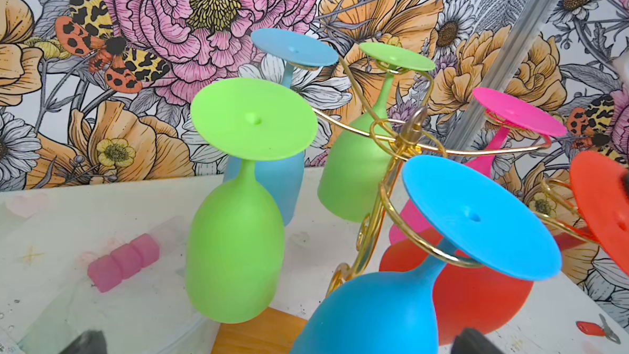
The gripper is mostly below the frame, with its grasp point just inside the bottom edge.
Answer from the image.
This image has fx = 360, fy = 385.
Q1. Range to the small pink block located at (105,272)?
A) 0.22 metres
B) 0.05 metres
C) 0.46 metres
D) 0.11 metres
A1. C) 0.46 metres

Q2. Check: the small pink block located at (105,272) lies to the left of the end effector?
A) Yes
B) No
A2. A) Yes

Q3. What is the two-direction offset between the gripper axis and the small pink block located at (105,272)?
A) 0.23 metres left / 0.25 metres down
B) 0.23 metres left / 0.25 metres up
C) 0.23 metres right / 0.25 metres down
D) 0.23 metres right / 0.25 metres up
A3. A) 0.23 metres left / 0.25 metres down

